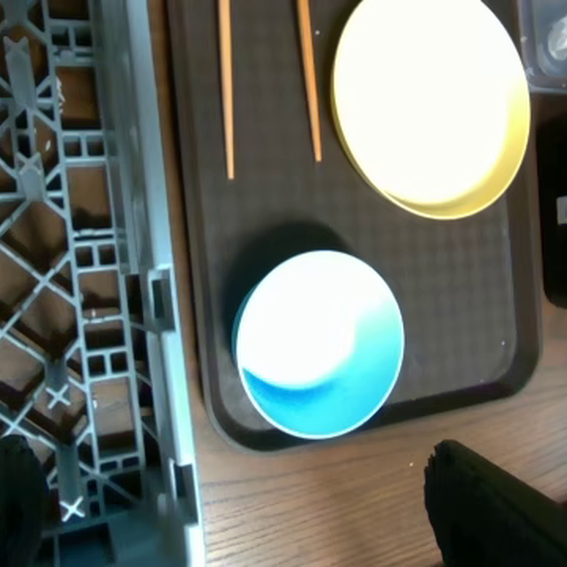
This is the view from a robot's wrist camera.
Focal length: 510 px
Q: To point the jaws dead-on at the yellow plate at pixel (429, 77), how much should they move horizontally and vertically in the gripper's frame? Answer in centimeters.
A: 15.7 cm right, then 4.1 cm up
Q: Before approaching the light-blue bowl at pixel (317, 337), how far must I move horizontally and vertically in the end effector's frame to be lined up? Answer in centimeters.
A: 6.2 cm right, then 12.6 cm down
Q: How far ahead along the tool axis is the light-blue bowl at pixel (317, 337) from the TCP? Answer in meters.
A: About 0.246 m
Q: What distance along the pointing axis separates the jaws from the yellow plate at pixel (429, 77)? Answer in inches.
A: About 14.4 in
